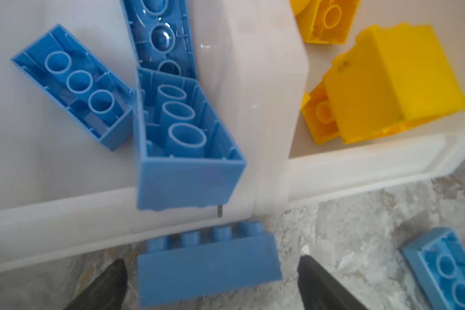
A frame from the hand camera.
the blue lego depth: 86 mm.
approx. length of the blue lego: 63 mm.
